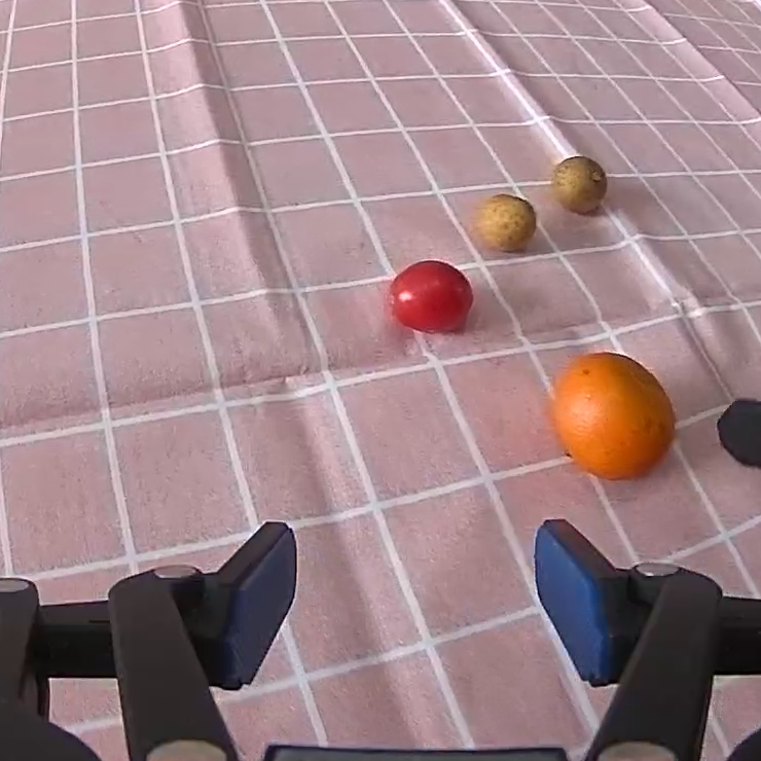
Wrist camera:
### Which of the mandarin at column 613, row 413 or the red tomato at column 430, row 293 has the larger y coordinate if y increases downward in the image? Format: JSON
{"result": "the mandarin"}

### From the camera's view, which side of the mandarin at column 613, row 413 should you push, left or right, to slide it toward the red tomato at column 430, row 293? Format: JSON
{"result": "right"}

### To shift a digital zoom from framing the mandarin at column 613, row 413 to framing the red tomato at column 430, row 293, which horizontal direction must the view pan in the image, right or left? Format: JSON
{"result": "left"}

